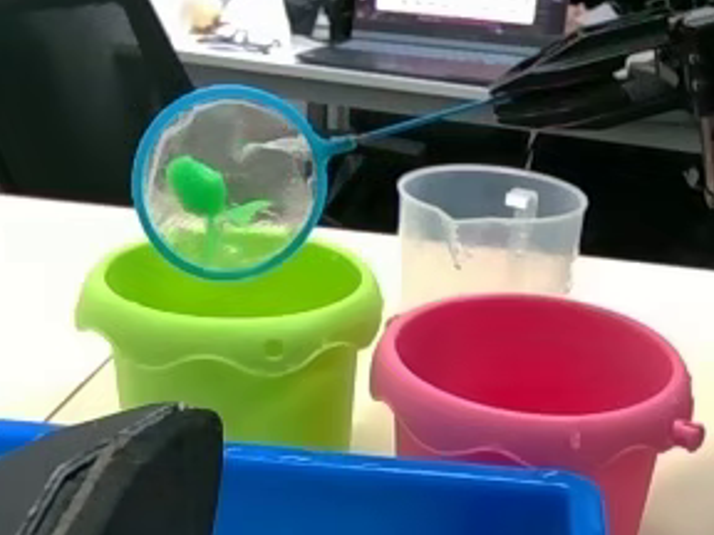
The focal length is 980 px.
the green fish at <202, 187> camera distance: 15.9 inches
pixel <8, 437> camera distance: 12.5 inches
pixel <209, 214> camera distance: 16.1 inches
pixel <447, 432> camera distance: 12.7 inches
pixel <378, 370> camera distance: 13.9 inches
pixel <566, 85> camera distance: 15.4 inches
